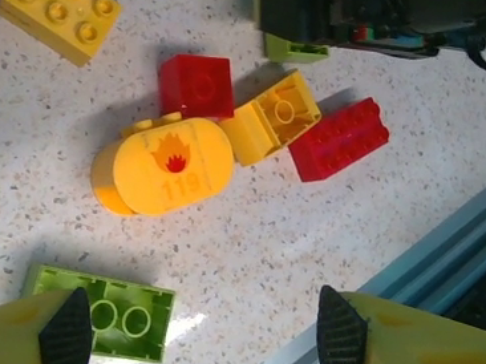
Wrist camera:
I need the approach-axis distance from the fingertips to the flat green brick at pixel (x=106, y=308). Tell me briefly. Answer: 9.7 cm ahead.
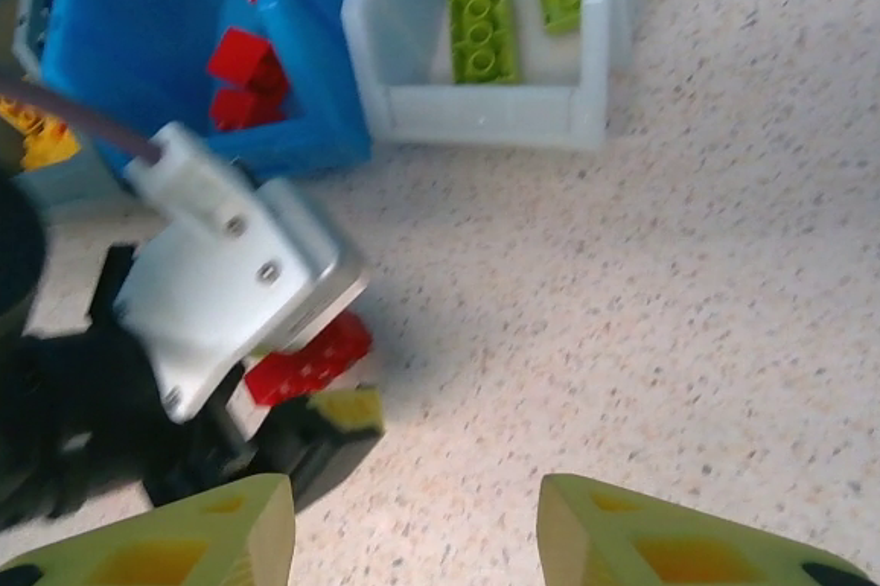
I need the approach-axis distance from the fingertips to the blue bin at pixel (x=162, y=47). Tell me briefly. Answer: 32.5 cm ahead.
